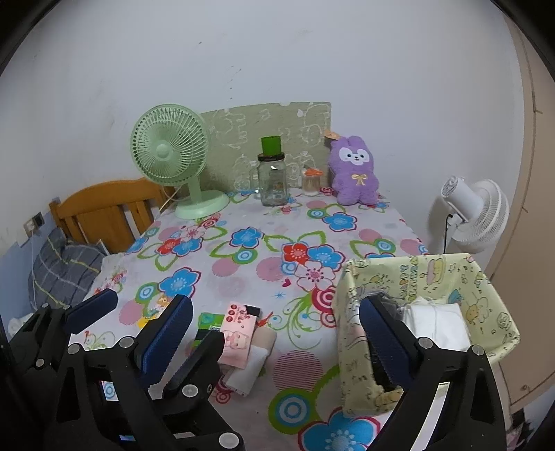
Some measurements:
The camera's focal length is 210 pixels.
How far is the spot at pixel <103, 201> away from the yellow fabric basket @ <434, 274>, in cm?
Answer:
Roughly 108.8 cm.
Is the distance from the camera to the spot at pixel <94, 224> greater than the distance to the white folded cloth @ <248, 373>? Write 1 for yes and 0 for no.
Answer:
1
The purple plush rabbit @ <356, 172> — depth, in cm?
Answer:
About 52.4 cm.
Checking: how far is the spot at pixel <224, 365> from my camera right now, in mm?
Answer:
Around 208 mm.
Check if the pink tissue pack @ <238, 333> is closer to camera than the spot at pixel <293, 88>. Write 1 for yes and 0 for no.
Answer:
1
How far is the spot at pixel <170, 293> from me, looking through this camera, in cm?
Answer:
It's roughly 32.9 cm from the lens.
